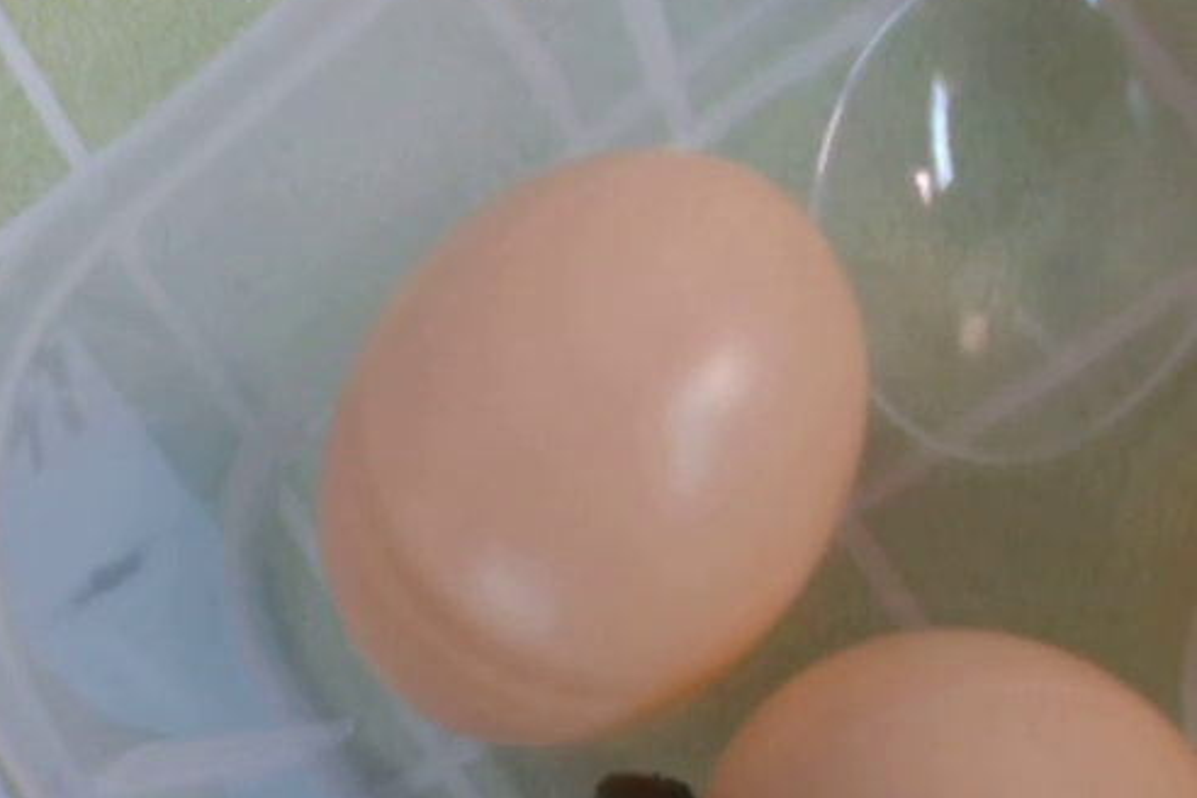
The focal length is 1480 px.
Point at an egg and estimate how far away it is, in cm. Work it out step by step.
Location: (594, 446)
Edges: (373, 667), (813, 227)
Span in the image = sqrt((813 - 373)**2 + (667 - 227)**2) = 622 px
Real span ~ 5.4 cm
Distance from the camera = focal length * real span / span in the image = 1480 * 5.4 / 622 = 12.8 cm
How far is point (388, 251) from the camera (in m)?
0.171
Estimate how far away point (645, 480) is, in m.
0.118
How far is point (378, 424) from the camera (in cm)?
12.7
